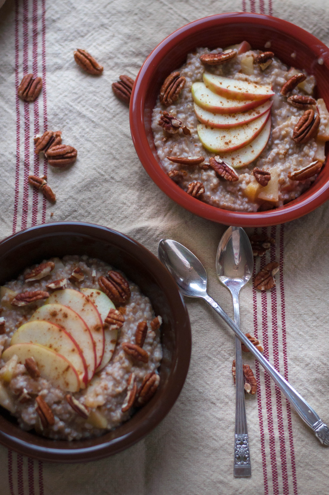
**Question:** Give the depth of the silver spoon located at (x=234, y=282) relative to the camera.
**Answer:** 42.1 cm

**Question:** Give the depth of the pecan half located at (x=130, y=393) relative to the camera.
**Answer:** 36.0 cm

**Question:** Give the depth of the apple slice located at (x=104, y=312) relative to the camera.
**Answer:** 37.7 cm

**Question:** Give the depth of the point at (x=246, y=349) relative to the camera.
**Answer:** 41.6 cm

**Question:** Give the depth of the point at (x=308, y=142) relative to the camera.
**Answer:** 41.2 cm

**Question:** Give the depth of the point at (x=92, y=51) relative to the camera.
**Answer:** 44.1 cm

